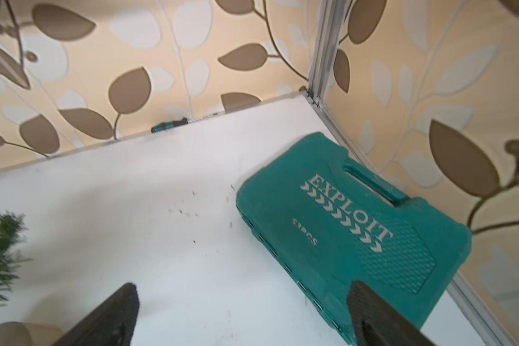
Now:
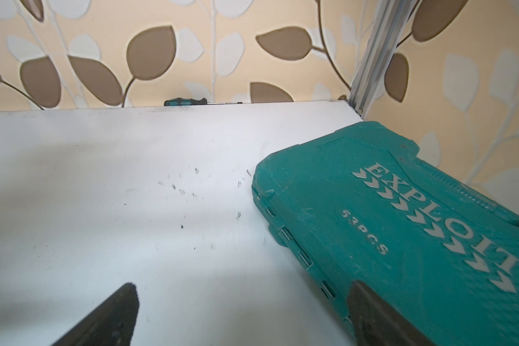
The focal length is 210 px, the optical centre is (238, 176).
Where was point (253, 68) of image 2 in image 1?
[221, 83]
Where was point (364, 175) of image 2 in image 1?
[307, 187]
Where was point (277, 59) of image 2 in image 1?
[240, 71]
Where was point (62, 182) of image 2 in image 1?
[97, 225]
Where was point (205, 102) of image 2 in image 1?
[186, 120]
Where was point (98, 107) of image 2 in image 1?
[94, 144]
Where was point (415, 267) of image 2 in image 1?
[331, 248]
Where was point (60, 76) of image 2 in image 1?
[55, 127]
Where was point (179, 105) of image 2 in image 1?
[164, 129]
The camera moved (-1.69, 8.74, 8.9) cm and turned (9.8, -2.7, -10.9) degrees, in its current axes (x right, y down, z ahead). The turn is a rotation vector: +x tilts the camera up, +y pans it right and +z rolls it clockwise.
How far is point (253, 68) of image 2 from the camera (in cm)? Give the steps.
Match in image 1: (221, 83)
Lens distortion: small, but non-square pixels can throw off triangulation
Depth ≈ 44.0 cm
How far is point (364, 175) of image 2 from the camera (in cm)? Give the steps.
Match in image 1: (307, 187)
Lens distortion: small
Corrected for the turn = (307, 187) rotated by (-9.8, 2.7, 10.9) degrees = (313, 239)
Shift in y = 239 - 175 = 64 px
Pixels from centre = 239 - 176 = 63 px
Depth = (focal length × move down - pixels from centre × move ahead) / shift = (210 × 8.74 - 63 × 8.9) / 64 = (1835.4 - 560.7) / 64 = 1274.7 / 64 = 19.9 cm
